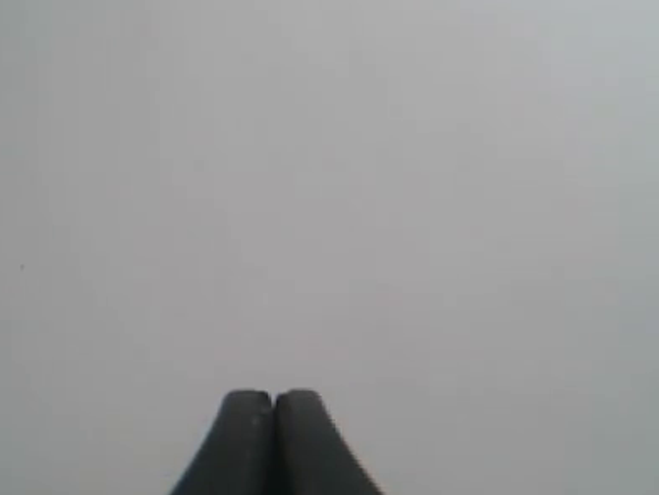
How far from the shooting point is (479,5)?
43.3cm

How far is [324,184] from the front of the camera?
42.4 cm

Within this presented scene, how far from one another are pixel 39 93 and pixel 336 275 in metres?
0.179

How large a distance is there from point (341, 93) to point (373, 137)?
28 millimetres

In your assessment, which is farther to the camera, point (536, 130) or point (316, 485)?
point (536, 130)

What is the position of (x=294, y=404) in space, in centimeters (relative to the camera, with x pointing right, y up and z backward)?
(-0.5, -2.1, -11.4)

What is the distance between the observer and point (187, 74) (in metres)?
0.422

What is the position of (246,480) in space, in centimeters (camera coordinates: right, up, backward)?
(-0.9, -2.5, -9.1)

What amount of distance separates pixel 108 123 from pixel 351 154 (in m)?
0.126

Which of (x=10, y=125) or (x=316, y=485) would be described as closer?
(x=316, y=485)

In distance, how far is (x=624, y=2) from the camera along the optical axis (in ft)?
1.436

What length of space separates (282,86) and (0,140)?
14.8 centimetres

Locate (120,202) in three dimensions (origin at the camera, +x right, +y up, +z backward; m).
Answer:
(-0.107, 0.023, -0.418)

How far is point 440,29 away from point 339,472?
36.9cm

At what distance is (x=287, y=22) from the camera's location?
1.399 ft

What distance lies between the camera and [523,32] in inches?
17.09

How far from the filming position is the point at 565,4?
43.6 cm

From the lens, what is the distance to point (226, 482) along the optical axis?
0.089 m

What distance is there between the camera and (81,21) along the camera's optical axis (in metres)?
0.421

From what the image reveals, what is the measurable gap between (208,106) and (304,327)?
12.3cm
